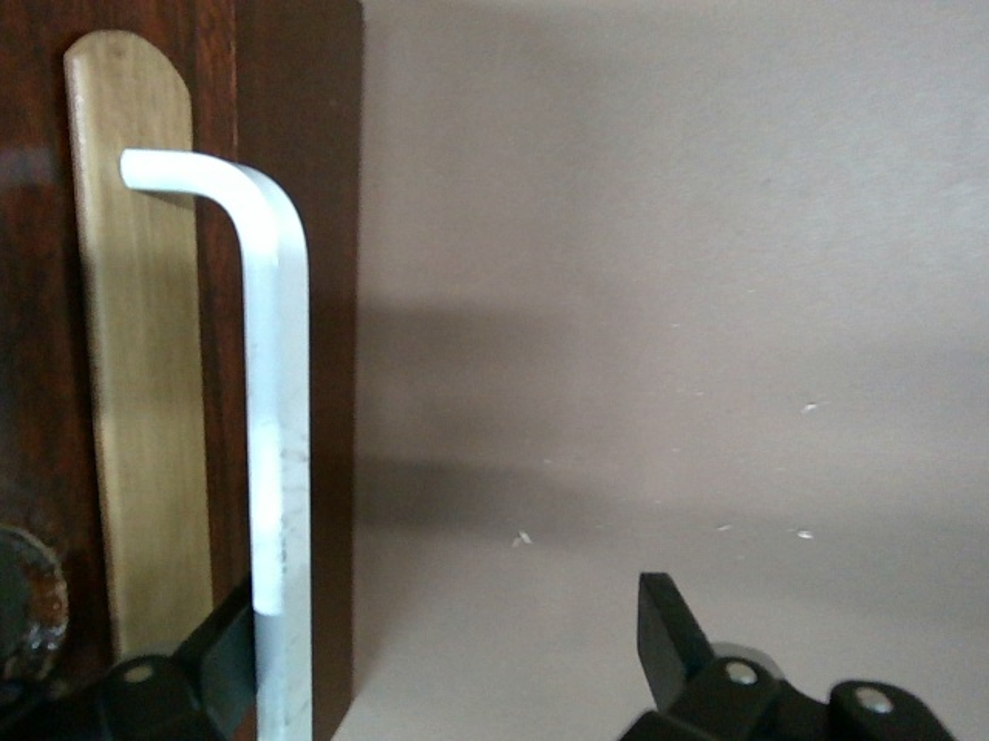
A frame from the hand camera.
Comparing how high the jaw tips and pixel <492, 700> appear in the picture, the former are higher.
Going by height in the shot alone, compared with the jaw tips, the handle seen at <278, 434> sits higher.
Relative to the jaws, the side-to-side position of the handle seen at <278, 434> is 3.5 cm to the left.
